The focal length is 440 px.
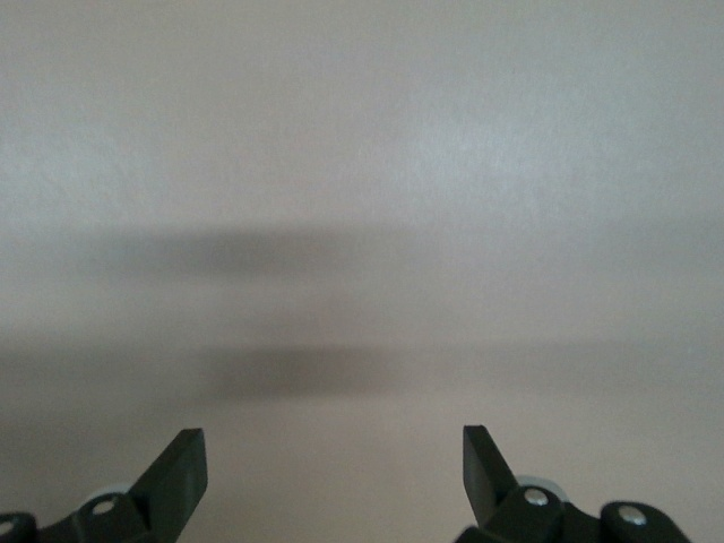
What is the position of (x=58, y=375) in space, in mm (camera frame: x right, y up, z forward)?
(-213, -71, 301)

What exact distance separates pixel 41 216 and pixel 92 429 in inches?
5.93

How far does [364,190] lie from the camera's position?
275 millimetres

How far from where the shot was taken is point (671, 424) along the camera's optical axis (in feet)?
0.979

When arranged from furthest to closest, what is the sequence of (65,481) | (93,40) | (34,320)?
(65,481)
(34,320)
(93,40)

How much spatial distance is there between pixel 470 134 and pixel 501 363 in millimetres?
151

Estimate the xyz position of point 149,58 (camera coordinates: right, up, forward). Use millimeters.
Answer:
(-130, 130, 263)

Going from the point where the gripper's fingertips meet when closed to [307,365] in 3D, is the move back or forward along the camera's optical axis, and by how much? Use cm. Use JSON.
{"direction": "forward", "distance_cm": 13.2}

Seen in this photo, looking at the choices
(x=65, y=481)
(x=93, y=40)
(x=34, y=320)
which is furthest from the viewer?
(x=65, y=481)

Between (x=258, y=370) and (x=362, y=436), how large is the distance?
85mm

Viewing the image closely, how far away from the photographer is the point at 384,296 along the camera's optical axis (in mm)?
287

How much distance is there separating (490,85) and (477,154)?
1.61 inches

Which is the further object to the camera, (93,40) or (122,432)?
(122,432)

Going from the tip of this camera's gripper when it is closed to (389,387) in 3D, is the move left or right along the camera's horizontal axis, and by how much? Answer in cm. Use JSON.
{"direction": "right", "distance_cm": 2.8}

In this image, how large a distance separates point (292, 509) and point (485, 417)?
0.506 ft

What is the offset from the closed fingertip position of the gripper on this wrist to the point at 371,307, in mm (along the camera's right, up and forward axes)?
(15, 38, 124)

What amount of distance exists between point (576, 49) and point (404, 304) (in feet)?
0.609

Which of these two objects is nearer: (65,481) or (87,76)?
(87,76)

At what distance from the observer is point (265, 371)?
29.7cm

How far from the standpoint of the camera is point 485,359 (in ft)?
0.961

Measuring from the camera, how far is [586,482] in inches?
12.09

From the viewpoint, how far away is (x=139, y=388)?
0.989ft

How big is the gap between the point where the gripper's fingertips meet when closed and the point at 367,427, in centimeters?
14.7

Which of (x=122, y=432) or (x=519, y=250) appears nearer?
(x=519, y=250)

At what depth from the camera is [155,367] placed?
0.979ft

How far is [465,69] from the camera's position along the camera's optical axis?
261 millimetres

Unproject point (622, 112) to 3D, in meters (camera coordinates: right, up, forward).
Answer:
(0.157, 0.098, 0.264)
